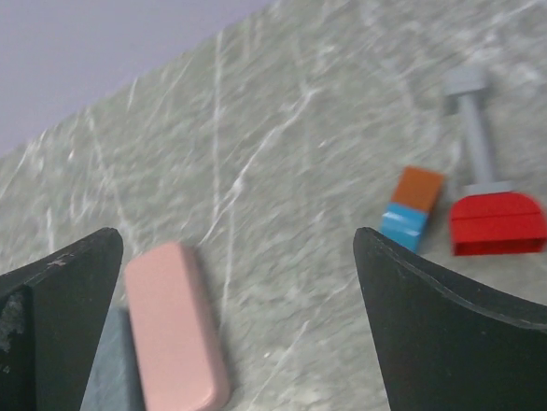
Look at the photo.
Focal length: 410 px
* **forward distance from the fingertips along the approach axis to the pink case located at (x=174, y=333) (meters):** 0.051
* **the pink case left/right from fingers (meters; positive means right):** -0.062
